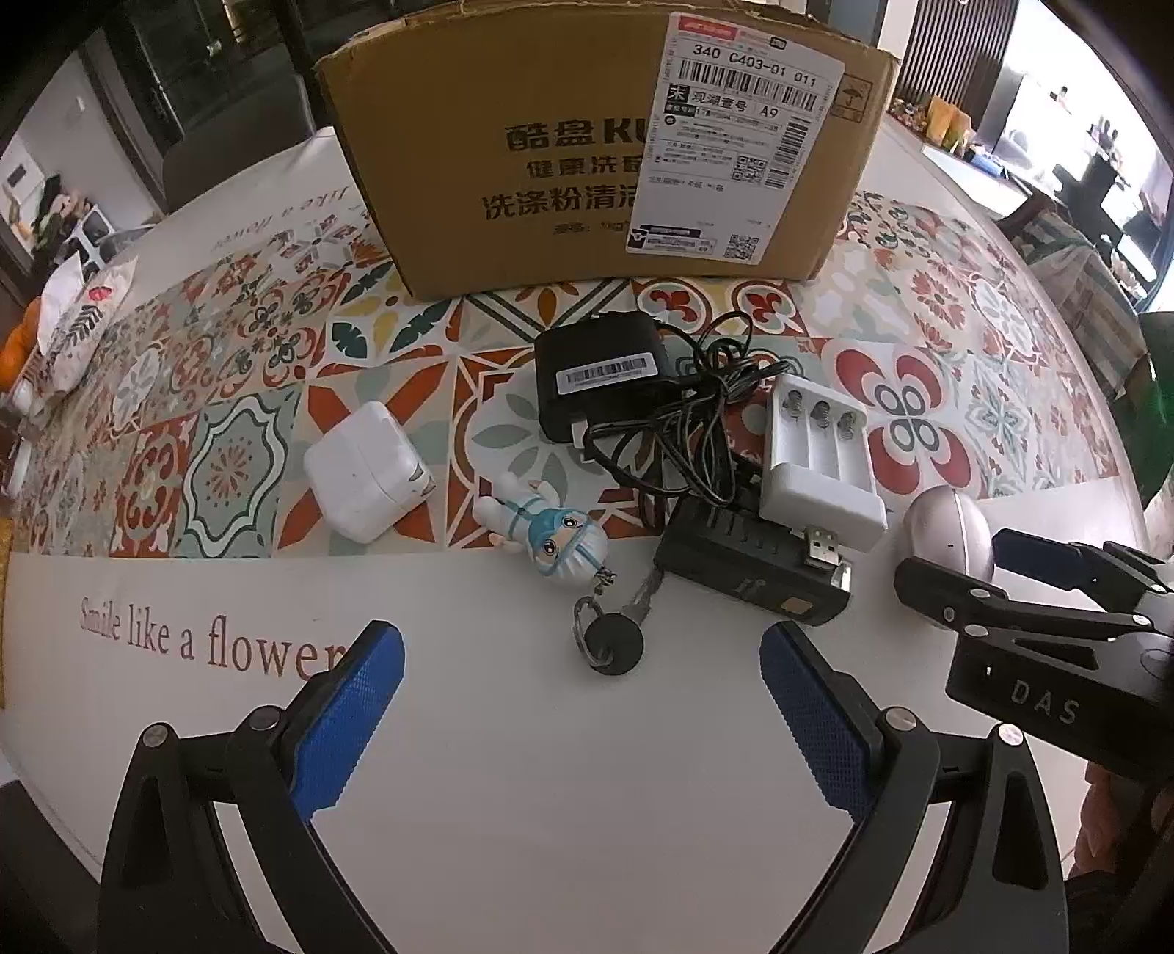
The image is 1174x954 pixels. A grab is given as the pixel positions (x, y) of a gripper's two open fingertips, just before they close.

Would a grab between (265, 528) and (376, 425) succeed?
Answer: No

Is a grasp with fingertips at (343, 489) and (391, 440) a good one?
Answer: No

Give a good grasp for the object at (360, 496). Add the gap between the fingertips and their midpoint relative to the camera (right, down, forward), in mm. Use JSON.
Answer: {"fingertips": [[320, 528], [439, 434]], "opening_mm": 67, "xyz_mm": [-87, -7, 178]}

